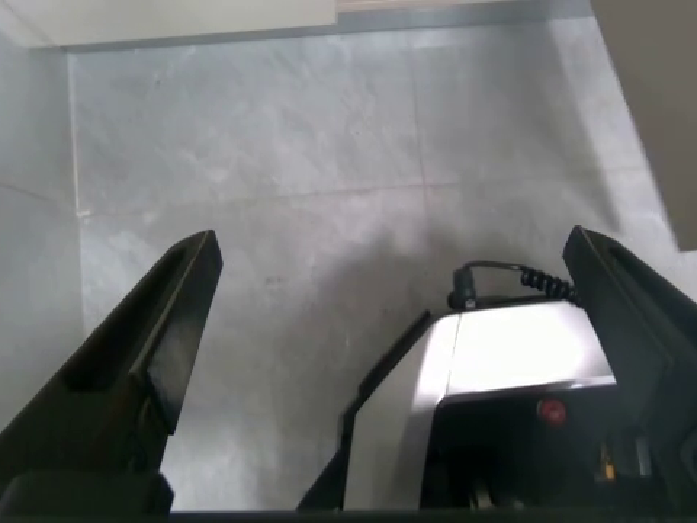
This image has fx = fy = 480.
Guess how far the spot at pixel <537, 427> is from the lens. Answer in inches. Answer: Roughly 20 inches
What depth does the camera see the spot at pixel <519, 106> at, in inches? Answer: Roughly 32 inches
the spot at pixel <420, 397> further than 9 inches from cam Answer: Yes
